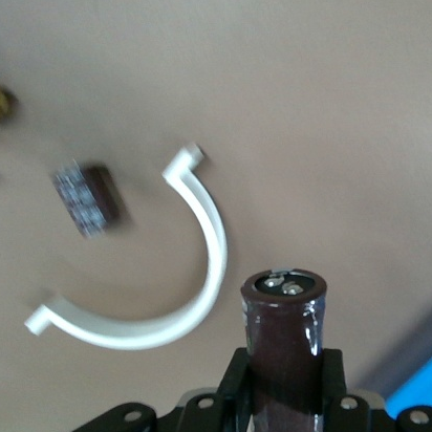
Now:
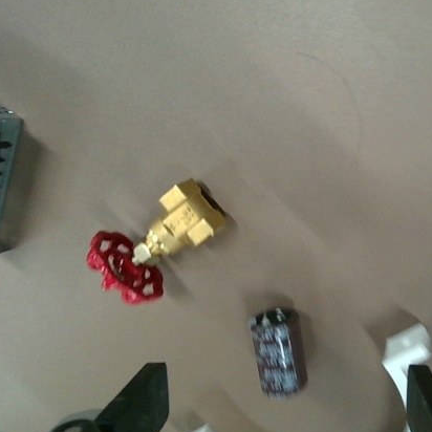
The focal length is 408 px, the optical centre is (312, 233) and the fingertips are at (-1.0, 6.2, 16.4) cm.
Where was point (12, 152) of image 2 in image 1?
out of view
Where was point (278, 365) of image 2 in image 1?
[81, 202]
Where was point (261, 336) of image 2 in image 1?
[60, 183]
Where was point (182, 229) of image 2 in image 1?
out of view
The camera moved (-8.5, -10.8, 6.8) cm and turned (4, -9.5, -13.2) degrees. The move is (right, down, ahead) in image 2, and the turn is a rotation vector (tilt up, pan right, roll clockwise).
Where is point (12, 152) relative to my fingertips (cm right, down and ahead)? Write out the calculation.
Same point in image 1: out of view, so can't triangulate
Estimated depth ~ 25.5 cm
Right of the camera ~ -19.0 cm
Down from the camera ~ -5.1 cm
Offset = (right, down, depth) - fingertips = (-19.0, -5.1, 25.5) - (-1.0, 6.2, 16.4) = (-18.0, -11.3, 9.1) cm
Is that point where the fingertips would close? no
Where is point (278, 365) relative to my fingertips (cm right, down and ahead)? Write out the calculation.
Same point in image 1: (81, 202)
Lens distortion: small
Without the rotation = (81, 202) rotated by (-4, 9.5, 13.2) degrees = (173, 191)
Shift in y = 191 - 365 = -174 px
Pixels from centre = 191 - 233 = -42 px
Depth = (focal length * move down - pixels from centre * move ahead) / shift = (408 * (-10.8) - (-42) * 6.8) / (-174) = (-4406.4 - (-285.6)) / (-174) = -4120.8 / (-174) = 23.7 cm
Right of the camera = (x - centre x) * depth / focal length = (278 - 312) * 23.7 / 408 = -2.0 cm
Down from the camera = (y - centre y) * depth / focal length = (365 - 233) * 23.7 / 408 = 7.7 cm
Offset = (right, down, depth) - fingertips = (-2.0, 7.7, 23.7) - (-1.0, 6.2, 16.4) = (-1.0, 1.5, 7.3) cm
Is that point where the fingertips would close? no
